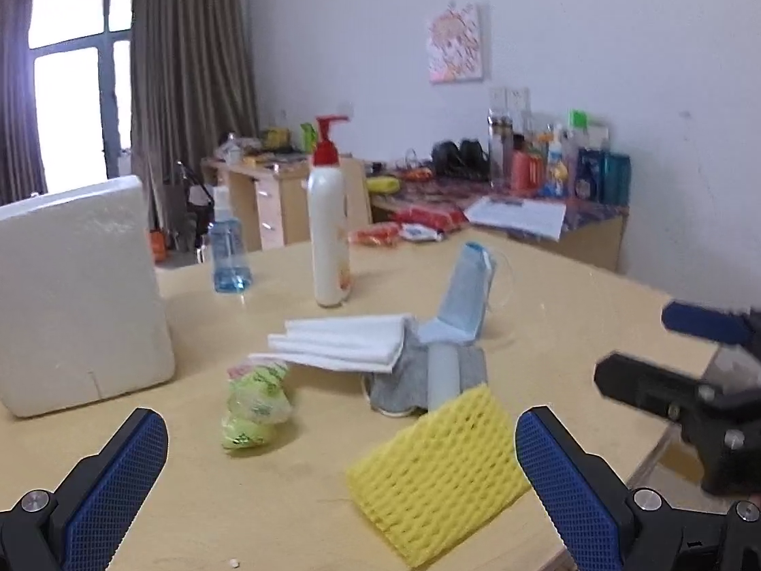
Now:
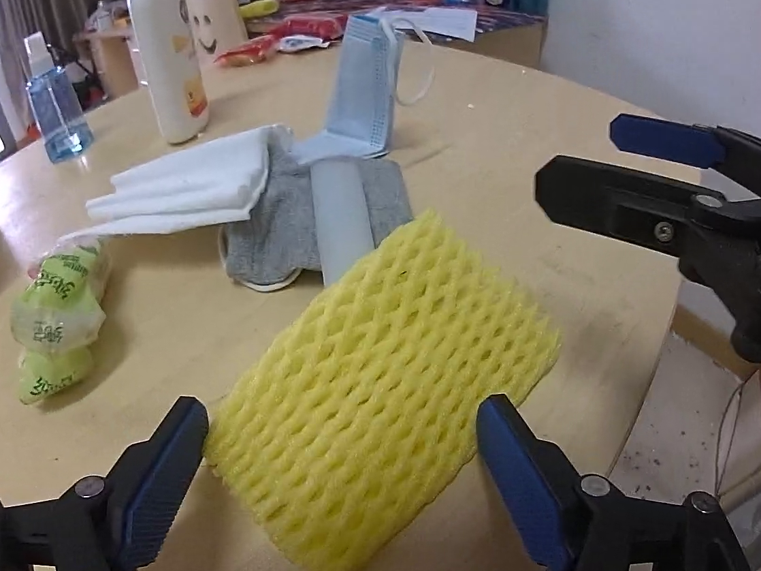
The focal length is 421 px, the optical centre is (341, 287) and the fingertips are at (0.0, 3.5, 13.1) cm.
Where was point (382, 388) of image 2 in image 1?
[451, 470]
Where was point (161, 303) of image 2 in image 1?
[321, 410]
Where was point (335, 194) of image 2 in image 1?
[441, 365]
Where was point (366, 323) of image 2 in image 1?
[446, 436]
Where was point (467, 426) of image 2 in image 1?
[500, 494]
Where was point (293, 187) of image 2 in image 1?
[416, 357]
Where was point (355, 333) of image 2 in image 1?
[440, 440]
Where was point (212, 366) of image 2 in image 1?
[354, 451]
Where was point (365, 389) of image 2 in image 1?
[442, 469]
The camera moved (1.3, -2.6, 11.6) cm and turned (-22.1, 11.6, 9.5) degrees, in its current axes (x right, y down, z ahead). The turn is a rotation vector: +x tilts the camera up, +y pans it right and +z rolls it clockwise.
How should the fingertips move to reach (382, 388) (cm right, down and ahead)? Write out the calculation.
Match in image 1: (451, 470)
Lens distortion: too large to triangulate
Estimated depth: about 11.5 cm
Right of the camera = (x - centre x) * depth / focal length = (382 - 341) * 11.5 / 421 = 1.1 cm
Down from the camera = (y - centre y) * depth / focal length = (388 - 287) * 11.5 / 421 = 2.8 cm
Offset = (right, down, depth) - fingertips = (1.1, 2.8, 11.5) - (0.0, 3.5, 13.1) = (1.1, -0.7, -1.6) cm
Would closing now pinch that exact spot? maybe
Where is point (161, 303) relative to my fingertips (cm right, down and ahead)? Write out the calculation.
Match in image 1: (321, 410)
Lens distortion: too large to triangulate
Estimated depth: about 17.4 cm
Right of the camera: about -7.9 cm
Down from the camera: about 0.7 cm
Offset = (right, down, depth) - fingertips = (-7.9, 0.7, 17.4) - (0.0, 3.5, 13.1) = (-7.9, -2.8, 4.3) cm
Would closing now pinch that exact spot? no
